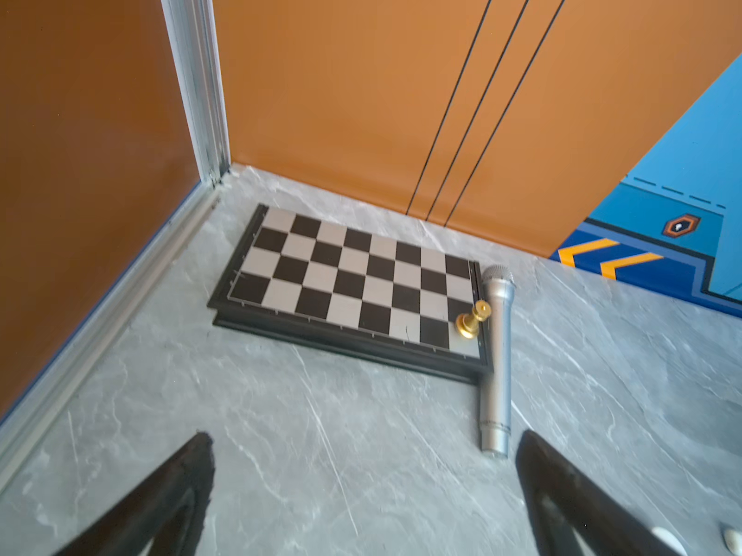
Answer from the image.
(1) How far should the hand move laterally to line up with the silver cylindrical microphone at (499, 288)? (Unit: inches)
Solution: Maybe 7.2 in right.
(2) In this picture, how far from the camera is the black-and-silver chequered chessboard at (338, 288)? (Unit: inches)
Solution: Around 14.5 in.
(3) How far is the silver cylindrical microphone at (499, 288) from me, looking through this camera? (Unit: inches)
Solution: Estimated at 16.4 in.
(4) how much left or right till im lined up with the black-and-silver chequered chessboard at (338, 288)
(Unit: inches)
Solution: Maybe 1.1 in left.
